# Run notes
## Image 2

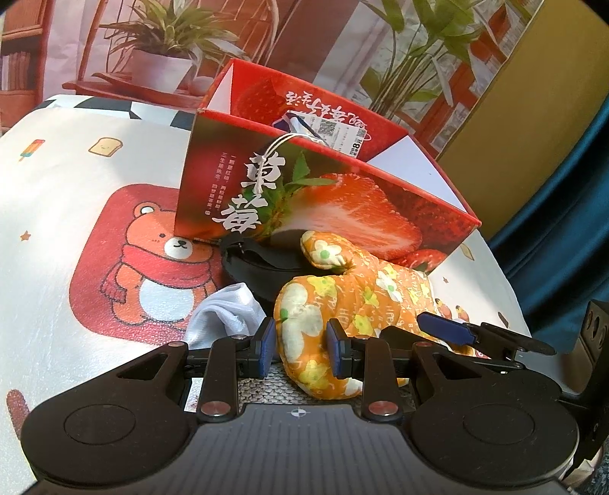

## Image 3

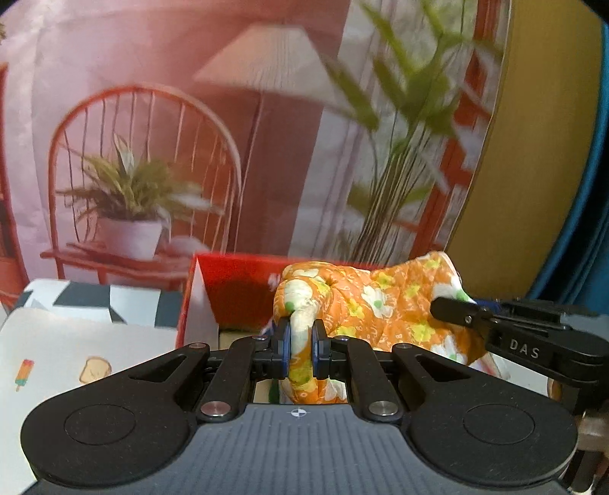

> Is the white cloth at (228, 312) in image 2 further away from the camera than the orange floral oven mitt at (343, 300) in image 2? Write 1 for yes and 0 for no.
0
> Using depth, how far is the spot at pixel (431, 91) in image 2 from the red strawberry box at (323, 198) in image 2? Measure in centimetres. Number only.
55.1
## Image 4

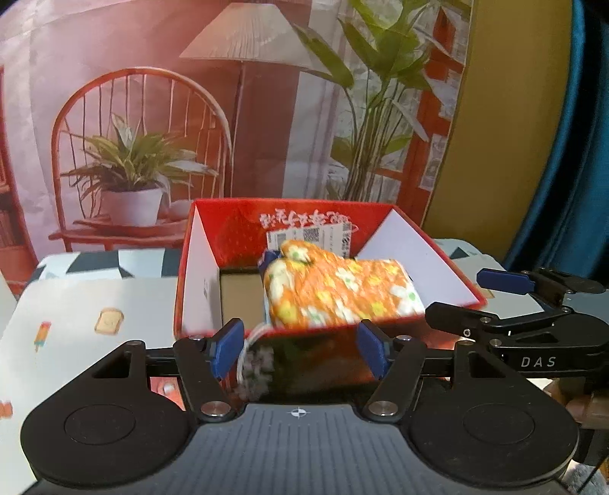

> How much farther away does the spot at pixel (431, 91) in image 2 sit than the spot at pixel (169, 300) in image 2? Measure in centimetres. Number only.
32.7
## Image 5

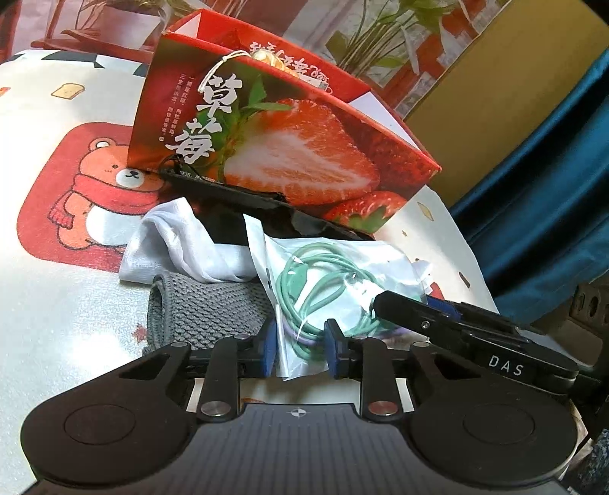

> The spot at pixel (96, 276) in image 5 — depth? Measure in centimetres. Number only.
15.6
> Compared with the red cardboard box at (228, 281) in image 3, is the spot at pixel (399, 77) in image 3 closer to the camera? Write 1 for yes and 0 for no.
0
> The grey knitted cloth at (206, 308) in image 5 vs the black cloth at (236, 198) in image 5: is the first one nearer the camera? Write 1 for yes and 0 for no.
1
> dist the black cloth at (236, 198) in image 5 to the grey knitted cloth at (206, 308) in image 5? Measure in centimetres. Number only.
9.4
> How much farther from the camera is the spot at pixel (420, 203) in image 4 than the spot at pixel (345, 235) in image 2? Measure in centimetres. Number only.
42.6
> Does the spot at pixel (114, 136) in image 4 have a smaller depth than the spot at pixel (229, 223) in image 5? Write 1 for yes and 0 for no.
0
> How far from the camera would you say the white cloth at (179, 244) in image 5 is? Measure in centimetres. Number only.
15.9
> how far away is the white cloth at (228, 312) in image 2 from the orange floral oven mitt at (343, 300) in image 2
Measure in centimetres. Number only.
7.6
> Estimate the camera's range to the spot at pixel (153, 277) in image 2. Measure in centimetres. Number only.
21.9
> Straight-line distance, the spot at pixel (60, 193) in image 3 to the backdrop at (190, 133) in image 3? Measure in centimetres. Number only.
30.3
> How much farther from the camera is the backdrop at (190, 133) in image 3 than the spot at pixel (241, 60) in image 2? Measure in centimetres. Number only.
10.8
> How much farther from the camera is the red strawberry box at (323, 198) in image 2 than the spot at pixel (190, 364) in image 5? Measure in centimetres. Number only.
14.7
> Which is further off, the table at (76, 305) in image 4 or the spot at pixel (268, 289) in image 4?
table at (76, 305) in image 4
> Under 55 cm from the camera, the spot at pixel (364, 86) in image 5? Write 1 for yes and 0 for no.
1
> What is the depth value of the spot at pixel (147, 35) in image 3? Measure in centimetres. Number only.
30.6
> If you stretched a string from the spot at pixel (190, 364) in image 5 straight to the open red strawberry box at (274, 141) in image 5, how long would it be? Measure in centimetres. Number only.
19.7
